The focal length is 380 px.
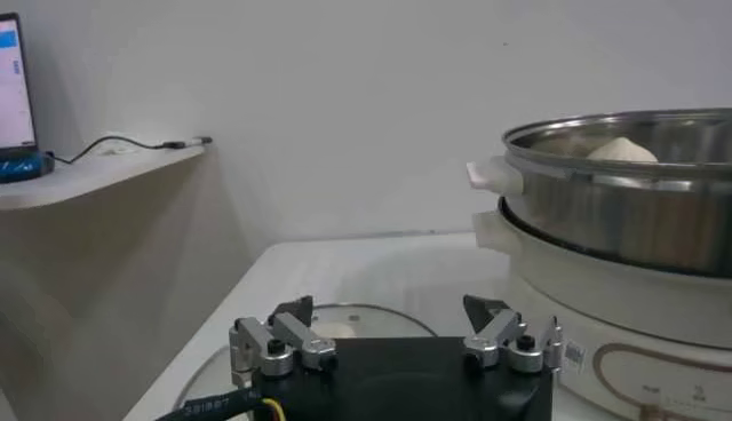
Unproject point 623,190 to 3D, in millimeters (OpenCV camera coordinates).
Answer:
(170, -16, 249)

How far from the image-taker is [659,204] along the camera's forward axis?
23.8 centimetres

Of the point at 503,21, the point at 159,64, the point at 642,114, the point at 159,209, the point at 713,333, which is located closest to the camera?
the point at 713,333

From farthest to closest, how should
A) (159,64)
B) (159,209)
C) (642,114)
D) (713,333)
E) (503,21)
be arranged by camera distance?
1. (159,209)
2. (159,64)
3. (503,21)
4. (642,114)
5. (713,333)

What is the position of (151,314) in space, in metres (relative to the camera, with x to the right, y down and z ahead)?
(-0.489, 0.224, 0.836)

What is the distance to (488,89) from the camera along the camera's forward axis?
2.071 feet

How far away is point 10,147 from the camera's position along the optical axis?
658 mm

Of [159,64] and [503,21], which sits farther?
[159,64]

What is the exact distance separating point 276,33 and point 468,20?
320 mm

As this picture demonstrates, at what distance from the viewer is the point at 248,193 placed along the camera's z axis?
732 mm

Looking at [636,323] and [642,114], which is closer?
[636,323]

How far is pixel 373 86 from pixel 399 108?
0.06 m

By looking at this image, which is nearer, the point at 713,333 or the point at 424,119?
the point at 713,333

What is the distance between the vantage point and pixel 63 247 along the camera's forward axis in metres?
0.80

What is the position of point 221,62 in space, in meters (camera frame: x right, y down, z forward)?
(-0.263, -0.268, 0.661)

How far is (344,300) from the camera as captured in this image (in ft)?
1.74

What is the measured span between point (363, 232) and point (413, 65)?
0.32 m

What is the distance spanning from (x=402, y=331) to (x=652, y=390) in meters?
0.24

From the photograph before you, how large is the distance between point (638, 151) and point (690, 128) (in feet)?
0.25

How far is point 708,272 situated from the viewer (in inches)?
9.31

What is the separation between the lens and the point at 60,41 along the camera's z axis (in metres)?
0.68

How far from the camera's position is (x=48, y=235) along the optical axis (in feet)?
2.61

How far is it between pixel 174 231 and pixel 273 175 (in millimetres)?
251
